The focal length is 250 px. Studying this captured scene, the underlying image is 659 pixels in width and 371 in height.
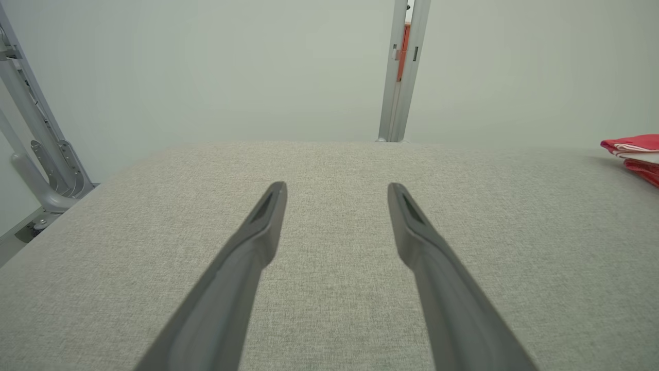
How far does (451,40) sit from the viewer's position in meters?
0.630

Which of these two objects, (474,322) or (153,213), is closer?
(474,322)

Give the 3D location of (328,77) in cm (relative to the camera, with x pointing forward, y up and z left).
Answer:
(68.4, 26.8, 0.3)

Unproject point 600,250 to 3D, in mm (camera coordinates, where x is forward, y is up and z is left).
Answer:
(239, -76, -271)

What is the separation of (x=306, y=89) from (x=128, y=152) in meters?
0.602

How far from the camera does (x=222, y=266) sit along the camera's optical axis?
66 millimetres

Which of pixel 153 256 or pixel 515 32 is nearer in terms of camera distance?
pixel 153 256

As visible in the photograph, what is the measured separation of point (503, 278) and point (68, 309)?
0.358m

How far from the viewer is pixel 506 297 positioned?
0.200m

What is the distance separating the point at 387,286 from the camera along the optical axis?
20.8 cm

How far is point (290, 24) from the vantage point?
61.5cm

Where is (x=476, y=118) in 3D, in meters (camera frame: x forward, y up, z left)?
(0.742, 0.168, -0.434)

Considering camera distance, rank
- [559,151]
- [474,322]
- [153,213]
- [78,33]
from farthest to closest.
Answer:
1. [78,33]
2. [559,151]
3. [153,213]
4. [474,322]

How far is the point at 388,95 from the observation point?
71.5 centimetres

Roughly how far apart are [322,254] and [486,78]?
711 millimetres

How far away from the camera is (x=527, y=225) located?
0.874 ft

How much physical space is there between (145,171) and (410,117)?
0.653 m

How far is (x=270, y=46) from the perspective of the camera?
63.9cm

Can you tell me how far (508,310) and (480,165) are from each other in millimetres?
241

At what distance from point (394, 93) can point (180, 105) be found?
0.609 metres

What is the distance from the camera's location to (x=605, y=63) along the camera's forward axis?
0.660 meters

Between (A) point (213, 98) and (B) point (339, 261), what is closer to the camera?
(B) point (339, 261)

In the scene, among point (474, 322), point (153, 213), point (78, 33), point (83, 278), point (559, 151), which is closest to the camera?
point (474, 322)
